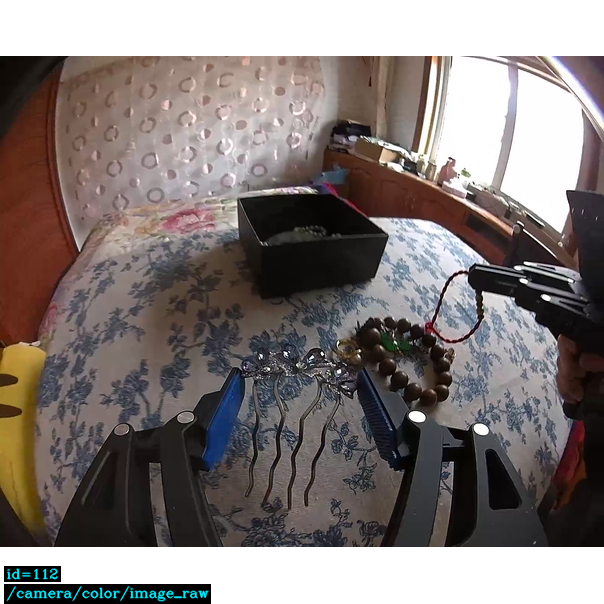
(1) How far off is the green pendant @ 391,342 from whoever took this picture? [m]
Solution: ~0.178 m.
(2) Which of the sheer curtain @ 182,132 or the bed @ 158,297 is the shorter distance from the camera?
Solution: The bed.
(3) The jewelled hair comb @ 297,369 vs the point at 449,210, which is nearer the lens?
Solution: The jewelled hair comb @ 297,369.
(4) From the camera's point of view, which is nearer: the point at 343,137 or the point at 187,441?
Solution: The point at 187,441.
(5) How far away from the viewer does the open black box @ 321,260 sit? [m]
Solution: ~0.197 m.
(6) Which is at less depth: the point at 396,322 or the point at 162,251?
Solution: The point at 396,322.
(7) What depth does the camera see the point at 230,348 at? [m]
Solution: ~0.169 m.
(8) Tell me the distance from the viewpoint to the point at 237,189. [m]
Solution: ~1.818 m.
